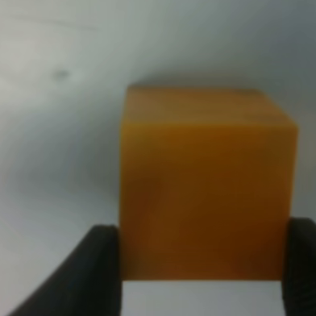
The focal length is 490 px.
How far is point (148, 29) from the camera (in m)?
0.14
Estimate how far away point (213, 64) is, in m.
0.14
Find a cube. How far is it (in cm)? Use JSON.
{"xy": [206, 191], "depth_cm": 11.2}
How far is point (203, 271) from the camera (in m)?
0.12
